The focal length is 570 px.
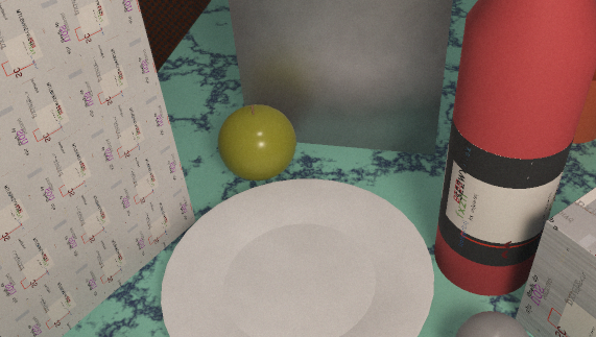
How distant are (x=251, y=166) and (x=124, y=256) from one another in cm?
14.1

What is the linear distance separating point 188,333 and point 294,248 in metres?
0.121

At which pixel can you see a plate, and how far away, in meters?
(298,289), 0.495 meters

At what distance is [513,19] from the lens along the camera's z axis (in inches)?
12.91

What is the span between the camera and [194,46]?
83.1 centimetres

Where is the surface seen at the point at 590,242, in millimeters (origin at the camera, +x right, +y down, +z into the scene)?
(193, 49, 362)

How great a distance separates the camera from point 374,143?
24.71 inches

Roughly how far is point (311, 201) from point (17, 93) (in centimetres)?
28.0

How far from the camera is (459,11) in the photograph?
0.869 m

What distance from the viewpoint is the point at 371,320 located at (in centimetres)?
46.2

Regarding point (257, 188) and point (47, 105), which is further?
point (257, 188)

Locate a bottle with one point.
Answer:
(518, 104)

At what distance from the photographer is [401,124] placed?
1.977 ft

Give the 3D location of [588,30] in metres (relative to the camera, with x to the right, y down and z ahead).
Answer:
(0.173, -0.082, 0.324)

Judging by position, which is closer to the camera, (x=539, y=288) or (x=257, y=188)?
(x=539, y=288)

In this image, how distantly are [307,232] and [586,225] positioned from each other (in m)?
0.253

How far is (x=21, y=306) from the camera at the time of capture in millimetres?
438

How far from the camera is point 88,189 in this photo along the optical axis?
44.6cm
